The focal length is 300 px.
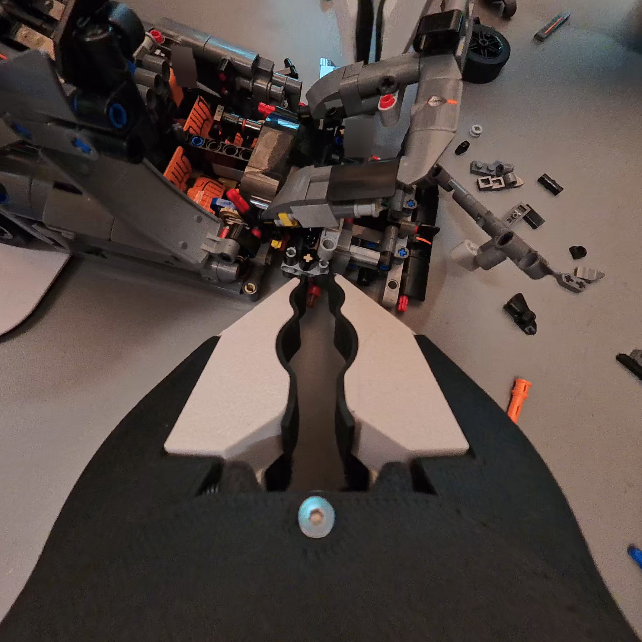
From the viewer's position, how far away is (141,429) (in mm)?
68

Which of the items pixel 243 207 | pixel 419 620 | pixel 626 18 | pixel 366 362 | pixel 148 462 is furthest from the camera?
pixel 626 18

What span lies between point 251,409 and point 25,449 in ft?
0.445

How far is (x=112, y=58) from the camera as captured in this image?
6.4cm

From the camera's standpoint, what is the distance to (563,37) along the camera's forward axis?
24.3 cm

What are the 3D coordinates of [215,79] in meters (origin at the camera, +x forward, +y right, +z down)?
(0.147, -0.054, -0.122)

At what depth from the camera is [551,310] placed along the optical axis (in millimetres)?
176

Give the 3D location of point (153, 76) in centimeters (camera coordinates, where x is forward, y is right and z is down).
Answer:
(11.8, -6.8, -10.0)

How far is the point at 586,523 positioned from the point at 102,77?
24.5 centimetres

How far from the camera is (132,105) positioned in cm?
7.2

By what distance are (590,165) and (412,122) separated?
0.196 metres

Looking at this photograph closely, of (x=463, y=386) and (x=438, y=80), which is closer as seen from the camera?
(x=463, y=386)

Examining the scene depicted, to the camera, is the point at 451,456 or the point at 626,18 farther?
the point at 626,18

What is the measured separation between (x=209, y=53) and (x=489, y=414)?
0.628ft

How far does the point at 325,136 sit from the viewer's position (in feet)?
0.462

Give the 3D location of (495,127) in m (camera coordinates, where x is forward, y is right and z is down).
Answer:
(0.211, 0.125, -0.139)

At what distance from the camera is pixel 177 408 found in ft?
0.237

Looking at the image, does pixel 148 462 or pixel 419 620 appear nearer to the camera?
pixel 419 620

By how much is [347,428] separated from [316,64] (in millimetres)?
255

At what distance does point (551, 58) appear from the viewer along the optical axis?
0.235m

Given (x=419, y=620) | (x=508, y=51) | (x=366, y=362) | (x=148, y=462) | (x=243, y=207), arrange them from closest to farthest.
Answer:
(x=419, y=620) → (x=148, y=462) → (x=366, y=362) → (x=243, y=207) → (x=508, y=51)

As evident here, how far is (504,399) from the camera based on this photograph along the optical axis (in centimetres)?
16.0

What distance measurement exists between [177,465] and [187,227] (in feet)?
0.286
